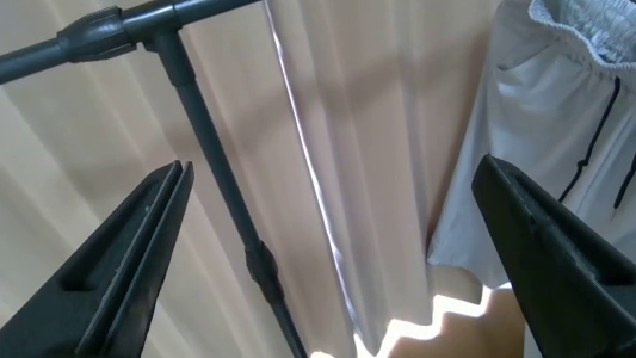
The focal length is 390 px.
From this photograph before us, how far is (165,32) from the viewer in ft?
0.969

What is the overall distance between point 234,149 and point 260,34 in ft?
0.630

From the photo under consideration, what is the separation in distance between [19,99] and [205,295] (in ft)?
1.642

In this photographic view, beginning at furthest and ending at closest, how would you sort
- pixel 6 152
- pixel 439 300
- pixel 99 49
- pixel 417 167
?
pixel 439 300 > pixel 417 167 > pixel 6 152 > pixel 99 49

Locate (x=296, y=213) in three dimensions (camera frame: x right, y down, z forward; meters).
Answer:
(-0.042, 0.066, 0.757)

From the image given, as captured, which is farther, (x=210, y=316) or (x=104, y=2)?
(x=210, y=316)

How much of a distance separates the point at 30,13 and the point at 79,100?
4.62 inches

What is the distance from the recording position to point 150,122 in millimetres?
583

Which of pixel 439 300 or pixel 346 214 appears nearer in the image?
pixel 346 214

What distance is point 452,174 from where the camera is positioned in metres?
0.835

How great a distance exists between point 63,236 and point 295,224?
1.351ft

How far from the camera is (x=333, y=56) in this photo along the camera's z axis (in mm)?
613

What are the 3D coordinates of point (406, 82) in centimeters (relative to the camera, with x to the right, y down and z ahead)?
(15.0, -16.3, 67.4)

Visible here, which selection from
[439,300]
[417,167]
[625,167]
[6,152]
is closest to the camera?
[625,167]

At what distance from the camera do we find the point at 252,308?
0.877m

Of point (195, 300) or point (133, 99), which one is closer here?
point (133, 99)

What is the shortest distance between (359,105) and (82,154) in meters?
0.448

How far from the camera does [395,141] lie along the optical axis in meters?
0.732

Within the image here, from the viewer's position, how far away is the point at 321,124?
662 mm

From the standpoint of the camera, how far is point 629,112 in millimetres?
394

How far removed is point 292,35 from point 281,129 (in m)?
0.150

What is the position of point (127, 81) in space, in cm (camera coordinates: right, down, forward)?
(-26.8, -13.7, 54.1)

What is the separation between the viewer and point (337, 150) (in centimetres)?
71.3
